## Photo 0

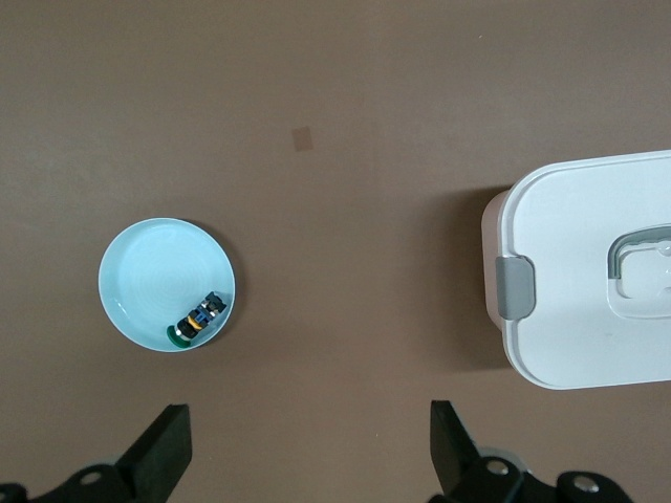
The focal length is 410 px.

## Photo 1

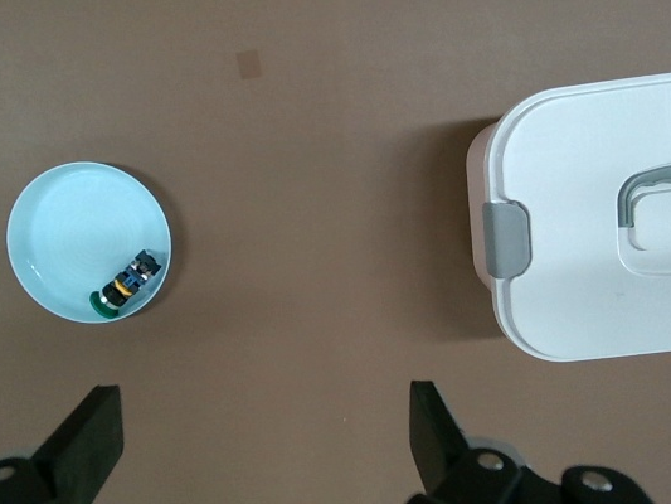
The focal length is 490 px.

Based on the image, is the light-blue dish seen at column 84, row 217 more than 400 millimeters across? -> no
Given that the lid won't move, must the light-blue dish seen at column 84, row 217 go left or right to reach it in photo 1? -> right
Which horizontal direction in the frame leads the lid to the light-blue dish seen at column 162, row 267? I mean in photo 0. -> left
